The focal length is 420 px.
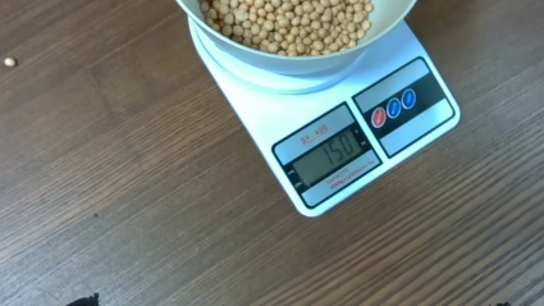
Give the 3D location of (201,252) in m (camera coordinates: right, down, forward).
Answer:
(-0.053, 0.076, 0.315)

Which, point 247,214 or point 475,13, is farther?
point 475,13

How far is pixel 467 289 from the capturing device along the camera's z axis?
31.2 centimetres

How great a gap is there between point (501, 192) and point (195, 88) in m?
0.263

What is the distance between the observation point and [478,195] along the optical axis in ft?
1.070

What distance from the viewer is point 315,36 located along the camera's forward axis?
0.289 m

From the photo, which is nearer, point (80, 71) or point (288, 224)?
point (288, 224)

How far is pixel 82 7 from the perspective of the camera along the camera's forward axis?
1.152ft

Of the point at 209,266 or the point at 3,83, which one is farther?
the point at 3,83

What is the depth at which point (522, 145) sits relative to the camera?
335 mm

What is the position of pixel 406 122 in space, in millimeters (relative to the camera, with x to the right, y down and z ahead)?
(105, -24, 317)

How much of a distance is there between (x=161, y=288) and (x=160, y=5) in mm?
224

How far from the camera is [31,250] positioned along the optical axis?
314mm

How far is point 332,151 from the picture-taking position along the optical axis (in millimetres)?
311

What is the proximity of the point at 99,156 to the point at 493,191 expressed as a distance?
12.39 inches

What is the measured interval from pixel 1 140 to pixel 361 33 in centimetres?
27.9

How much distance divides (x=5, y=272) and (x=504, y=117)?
0.408m

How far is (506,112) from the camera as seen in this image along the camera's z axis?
34.0cm

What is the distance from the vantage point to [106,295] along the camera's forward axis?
1.014ft

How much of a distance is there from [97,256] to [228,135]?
0.132 metres

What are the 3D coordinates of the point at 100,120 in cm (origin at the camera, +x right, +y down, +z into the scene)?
(-13.1, -2.4, 33.3)
